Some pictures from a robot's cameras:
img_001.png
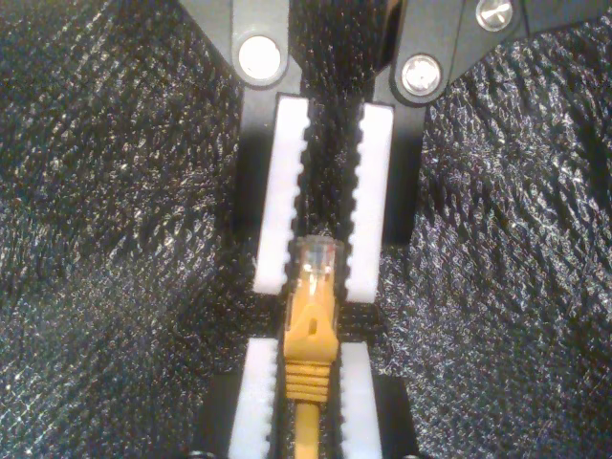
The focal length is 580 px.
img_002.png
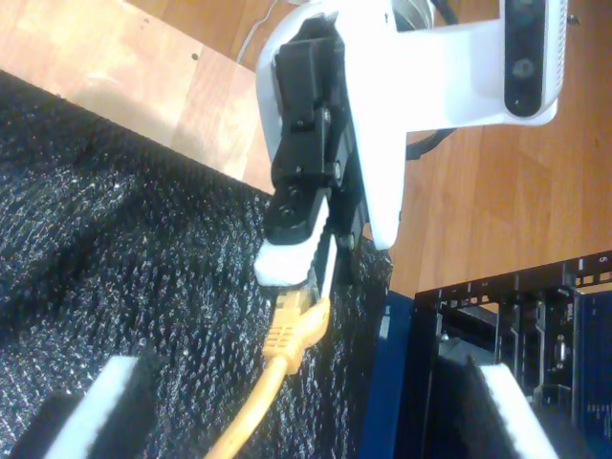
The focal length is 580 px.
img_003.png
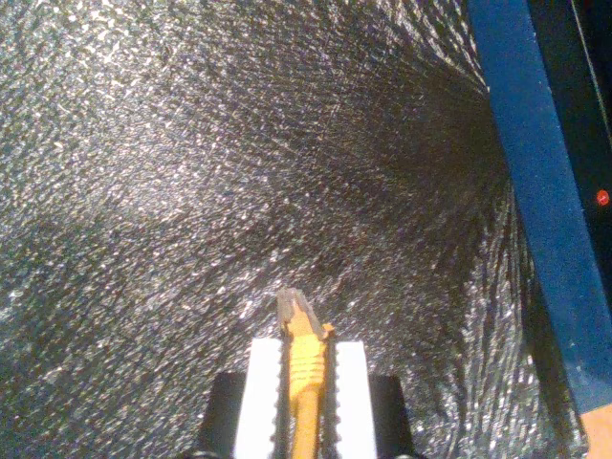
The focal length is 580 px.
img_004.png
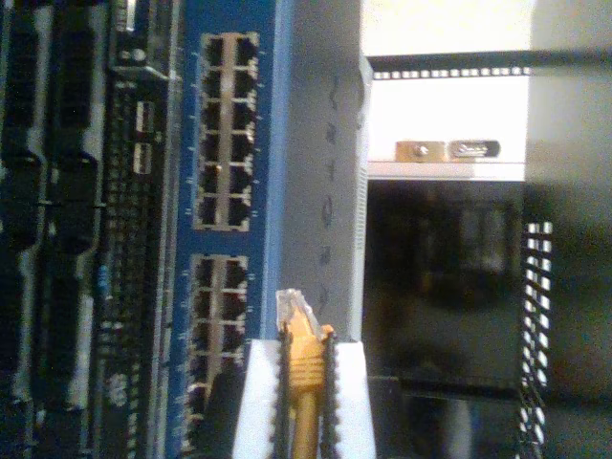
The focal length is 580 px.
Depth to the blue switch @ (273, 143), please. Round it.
The camera is 26 cm from the blue switch @ (273, 143).
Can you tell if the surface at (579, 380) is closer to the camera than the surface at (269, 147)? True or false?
False.
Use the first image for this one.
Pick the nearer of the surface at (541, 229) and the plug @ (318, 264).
Pretty sure it's the plug @ (318, 264).
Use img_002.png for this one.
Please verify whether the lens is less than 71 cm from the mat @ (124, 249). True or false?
True.
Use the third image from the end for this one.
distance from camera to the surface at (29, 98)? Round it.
That's 46 cm.
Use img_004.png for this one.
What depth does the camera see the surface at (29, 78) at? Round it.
27 cm.
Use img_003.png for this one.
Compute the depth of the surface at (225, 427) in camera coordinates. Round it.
Its depth is about 18 cm.
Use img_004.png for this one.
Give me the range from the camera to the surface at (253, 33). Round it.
The camera is 26 cm from the surface at (253, 33).
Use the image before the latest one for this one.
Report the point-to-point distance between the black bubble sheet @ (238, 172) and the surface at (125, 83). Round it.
Roughly 8 cm in a straight line.
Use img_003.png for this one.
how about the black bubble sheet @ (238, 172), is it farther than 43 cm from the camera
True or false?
False.
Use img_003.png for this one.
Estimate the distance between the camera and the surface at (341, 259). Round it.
It's 34 cm away.
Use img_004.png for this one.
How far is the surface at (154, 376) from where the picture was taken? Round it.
About 25 cm.
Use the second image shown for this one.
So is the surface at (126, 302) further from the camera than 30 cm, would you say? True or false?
True.
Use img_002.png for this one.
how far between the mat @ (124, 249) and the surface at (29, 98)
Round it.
Estimated: 14 cm.
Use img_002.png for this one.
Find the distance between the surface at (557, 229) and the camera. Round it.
The surface at (557, 229) sits about 247 cm away.
